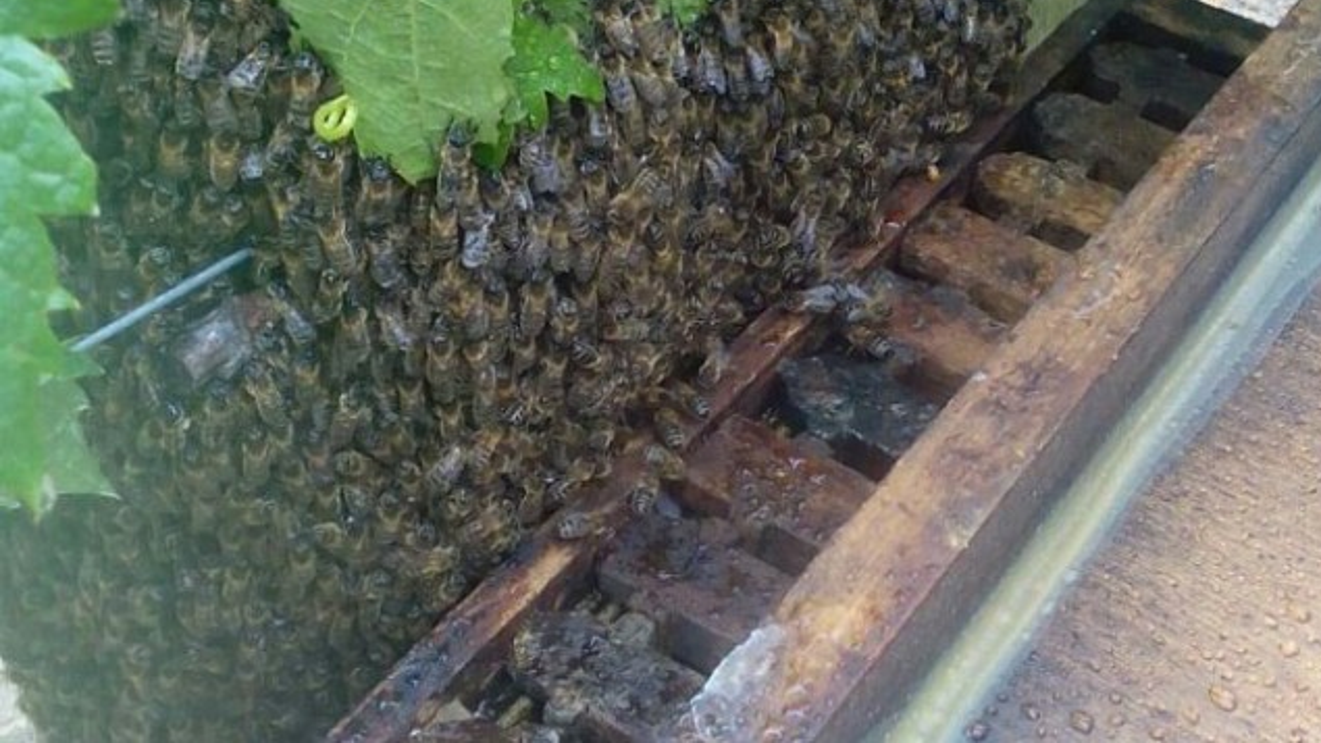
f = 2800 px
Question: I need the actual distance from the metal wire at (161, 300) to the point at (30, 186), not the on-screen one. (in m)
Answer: 0.163 m

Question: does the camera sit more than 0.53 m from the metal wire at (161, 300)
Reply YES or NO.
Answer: YES

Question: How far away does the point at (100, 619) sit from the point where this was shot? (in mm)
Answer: 880 mm

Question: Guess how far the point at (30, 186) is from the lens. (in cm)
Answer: 62.0 cm

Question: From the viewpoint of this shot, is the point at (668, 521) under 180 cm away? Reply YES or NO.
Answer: YES

